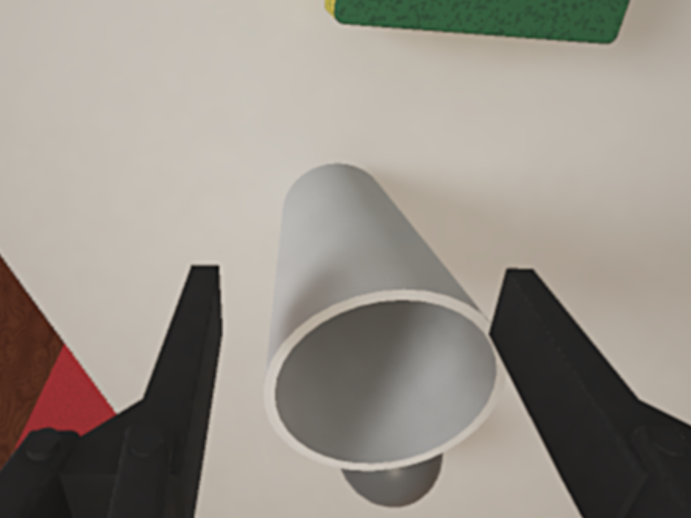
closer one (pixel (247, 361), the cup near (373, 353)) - the cup near (373, 353)
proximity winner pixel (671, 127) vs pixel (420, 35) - pixel (420, 35)
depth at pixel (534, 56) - 21.6 cm
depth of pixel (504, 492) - 37.9 cm
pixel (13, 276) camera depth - 75.7 cm
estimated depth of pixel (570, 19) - 17.8 cm
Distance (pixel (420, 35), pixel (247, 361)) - 18.5 cm
